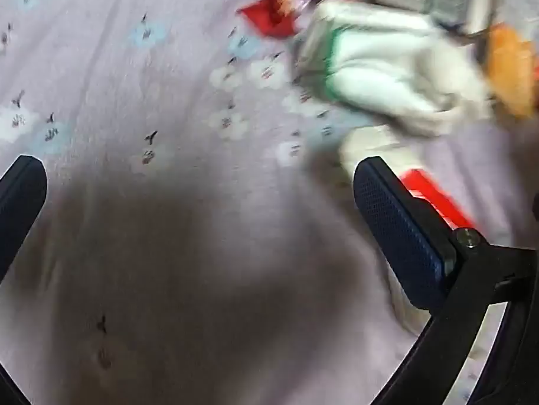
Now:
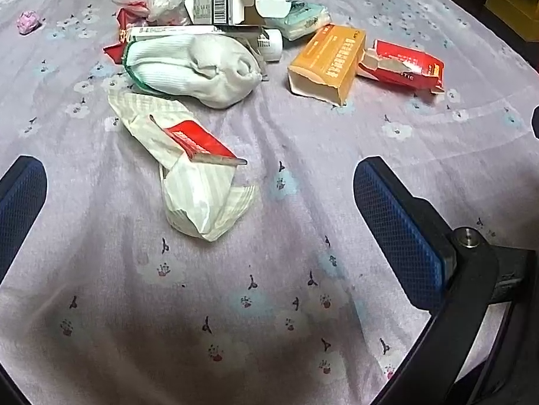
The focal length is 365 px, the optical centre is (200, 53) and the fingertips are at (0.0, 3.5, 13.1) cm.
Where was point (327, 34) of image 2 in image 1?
[502, 40]
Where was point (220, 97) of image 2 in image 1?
[442, 132]
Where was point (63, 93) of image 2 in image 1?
[193, 86]
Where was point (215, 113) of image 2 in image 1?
[415, 142]
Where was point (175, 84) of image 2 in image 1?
[387, 102]
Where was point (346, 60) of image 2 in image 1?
[527, 82]
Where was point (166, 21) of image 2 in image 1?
out of view
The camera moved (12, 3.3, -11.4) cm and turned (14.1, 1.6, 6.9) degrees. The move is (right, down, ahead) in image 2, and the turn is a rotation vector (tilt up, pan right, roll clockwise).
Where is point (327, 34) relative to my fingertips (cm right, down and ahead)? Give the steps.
In image 1: (502, 40)
Lens distortion: too large to triangulate
Depth ≈ 34.5 cm
Right of the camera ≈ 12.5 cm
Down from the camera ≈ -1.9 cm
From the fingertips = (right, down, depth) - fingertips = (12.5, -1.9, 34.5) - (0.0, 3.5, 13.1) = (12.5, -5.4, 21.4) cm
Is that point where the fingertips would close? no
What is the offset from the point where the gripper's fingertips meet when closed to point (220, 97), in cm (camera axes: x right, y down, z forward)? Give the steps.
In image 1: (442, 132)
Lens distortion: too large to triangulate
Depth ≈ 27.0 cm
Right of the camera = (x - centre x) * depth / focal length = (220 - 200) * 27.0 / 365 = 1.5 cm
Down from the camera = (y - centre y) * depth / focal length = (97 - 53) * 27.0 / 365 = 3.3 cm
From the fingertips = (right, down, depth) - fingertips = (1.5, 3.3, 27.0) - (0.0, 3.5, 13.1) = (1.5, -0.2, 13.9) cm
Is that point where the fingertips would close? no
